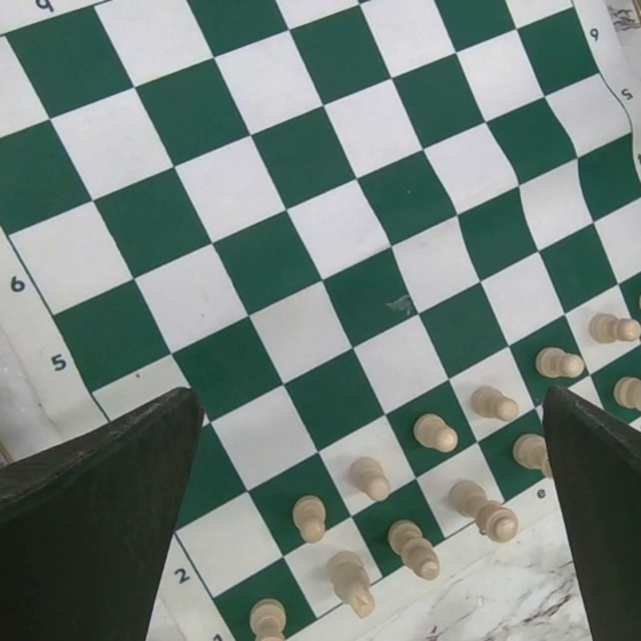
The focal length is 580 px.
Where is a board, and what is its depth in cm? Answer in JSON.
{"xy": [266, 254], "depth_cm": 26.6}
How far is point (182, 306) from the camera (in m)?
0.26
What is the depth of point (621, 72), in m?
0.31
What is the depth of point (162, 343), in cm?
25.5
